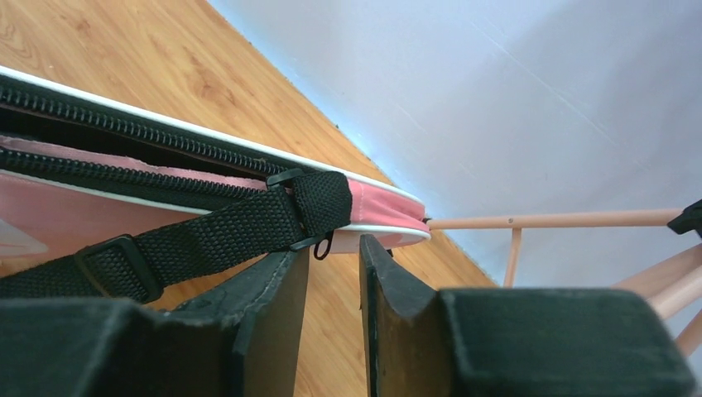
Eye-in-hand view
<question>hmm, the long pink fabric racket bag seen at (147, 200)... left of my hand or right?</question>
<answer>My answer: left.</answer>
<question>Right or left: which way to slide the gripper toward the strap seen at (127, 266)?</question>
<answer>Looks like left.</answer>
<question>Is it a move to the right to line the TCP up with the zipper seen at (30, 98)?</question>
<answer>No</answer>
